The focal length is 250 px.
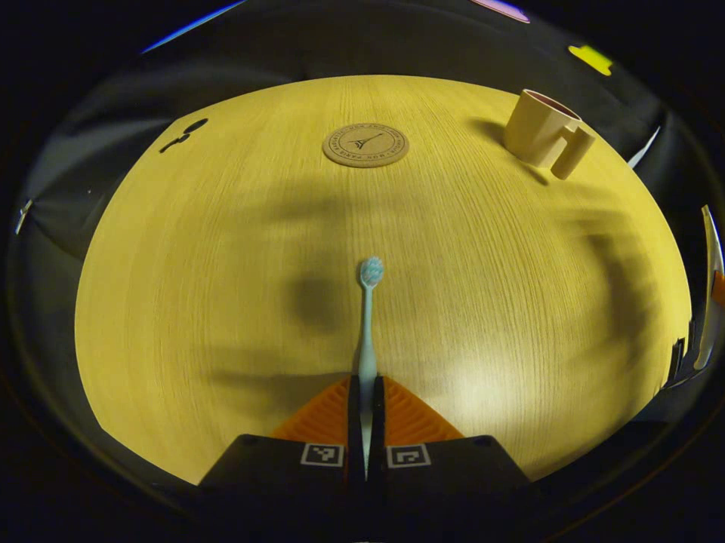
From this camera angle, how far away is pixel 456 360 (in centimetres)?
13.8

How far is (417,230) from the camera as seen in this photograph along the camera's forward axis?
17.7cm

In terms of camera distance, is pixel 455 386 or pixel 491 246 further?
pixel 491 246

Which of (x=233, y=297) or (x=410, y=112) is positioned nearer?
(x=233, y=297)

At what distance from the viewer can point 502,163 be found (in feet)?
0.697

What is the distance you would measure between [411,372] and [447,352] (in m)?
0.027

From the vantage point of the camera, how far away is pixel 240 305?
0.154 metres

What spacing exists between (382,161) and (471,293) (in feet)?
0.515

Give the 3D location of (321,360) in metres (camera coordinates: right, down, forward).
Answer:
(-0.026, 0.063, 0.139)

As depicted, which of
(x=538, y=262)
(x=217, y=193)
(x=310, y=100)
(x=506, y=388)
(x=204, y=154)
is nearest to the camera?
(x=506, y=388)

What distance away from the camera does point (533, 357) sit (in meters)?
0.135

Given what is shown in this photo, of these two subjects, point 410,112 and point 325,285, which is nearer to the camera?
point 325,285

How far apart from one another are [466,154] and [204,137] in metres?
0.363

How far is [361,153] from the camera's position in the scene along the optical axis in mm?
213

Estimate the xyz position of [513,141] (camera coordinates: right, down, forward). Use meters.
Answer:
(0.179, -0.181, 0.209)

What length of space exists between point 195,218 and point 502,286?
275 mm

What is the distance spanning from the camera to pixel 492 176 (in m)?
0.203

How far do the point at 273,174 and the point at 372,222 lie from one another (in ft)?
0.382

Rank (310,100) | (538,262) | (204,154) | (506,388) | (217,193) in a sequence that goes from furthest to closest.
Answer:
(310,100)
(204,154)
(217,193)
(538,262)
(506,388)

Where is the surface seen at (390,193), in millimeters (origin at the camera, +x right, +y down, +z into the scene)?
(23, -74, 191)

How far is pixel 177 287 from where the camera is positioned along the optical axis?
15.8cm

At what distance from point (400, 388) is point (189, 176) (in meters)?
0.322

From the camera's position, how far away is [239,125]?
0.838 feet
